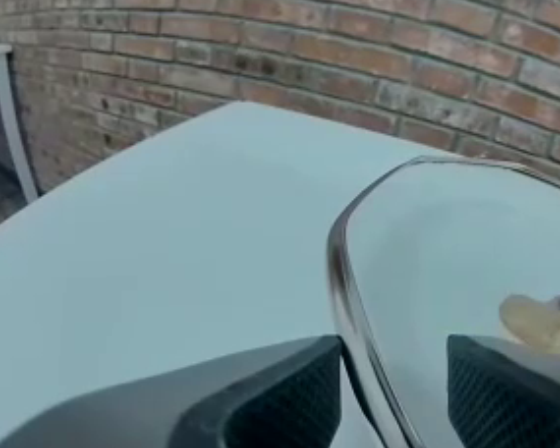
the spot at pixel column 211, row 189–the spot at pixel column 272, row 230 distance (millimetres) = 78
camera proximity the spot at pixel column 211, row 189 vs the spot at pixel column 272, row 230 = spot at pixel column 272, row 230
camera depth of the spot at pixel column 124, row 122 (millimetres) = 852
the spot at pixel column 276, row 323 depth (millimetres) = 173
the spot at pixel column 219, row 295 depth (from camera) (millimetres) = 188
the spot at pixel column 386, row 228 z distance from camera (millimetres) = 240
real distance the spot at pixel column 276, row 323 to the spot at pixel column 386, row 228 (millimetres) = 125
